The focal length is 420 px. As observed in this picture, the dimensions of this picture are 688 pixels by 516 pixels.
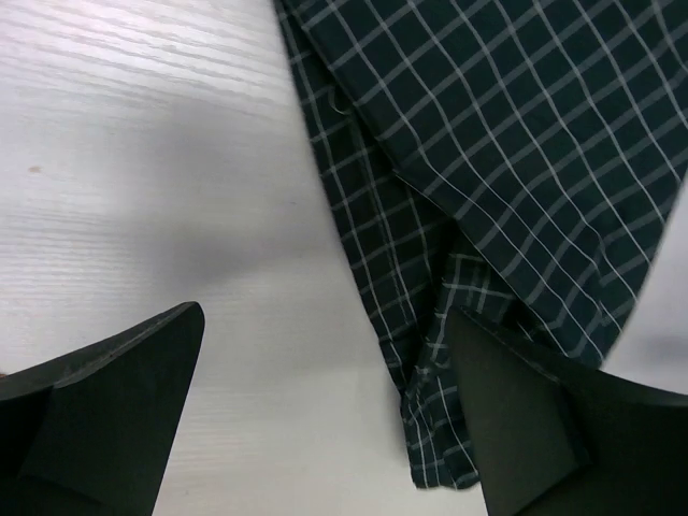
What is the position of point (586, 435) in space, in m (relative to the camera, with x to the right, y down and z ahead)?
(0.040, 0.027, 0.066)

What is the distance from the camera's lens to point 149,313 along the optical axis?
7.50 inches

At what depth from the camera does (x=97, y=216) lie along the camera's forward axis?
17.1cm

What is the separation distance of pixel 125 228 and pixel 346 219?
9.7 cm

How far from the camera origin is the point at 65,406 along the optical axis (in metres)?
0.074

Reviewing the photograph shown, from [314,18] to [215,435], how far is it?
205 millimetres

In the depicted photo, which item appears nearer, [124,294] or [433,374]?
[124,294]

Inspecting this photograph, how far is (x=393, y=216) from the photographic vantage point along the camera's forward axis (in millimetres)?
207

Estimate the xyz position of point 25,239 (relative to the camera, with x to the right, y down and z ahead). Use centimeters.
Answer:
(-12.5, -1.0, 16.6)

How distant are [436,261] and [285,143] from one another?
0.327ft

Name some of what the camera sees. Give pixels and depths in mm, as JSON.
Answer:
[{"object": "cloth", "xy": [517, 161], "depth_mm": 212}]

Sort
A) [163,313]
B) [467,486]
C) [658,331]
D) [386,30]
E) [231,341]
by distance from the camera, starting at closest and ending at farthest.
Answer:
1. [163,313]
2. [386,30]
3. [231,341]
4. [467,486]
5. [658,331]

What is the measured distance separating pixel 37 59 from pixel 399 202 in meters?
0.155

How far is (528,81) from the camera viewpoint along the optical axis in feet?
0.665

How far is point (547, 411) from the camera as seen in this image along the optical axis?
0.256ft

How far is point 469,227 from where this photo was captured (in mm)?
201

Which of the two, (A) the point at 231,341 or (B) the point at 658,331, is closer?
(A) the point at 231,341

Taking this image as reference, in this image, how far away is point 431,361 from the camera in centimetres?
22.0
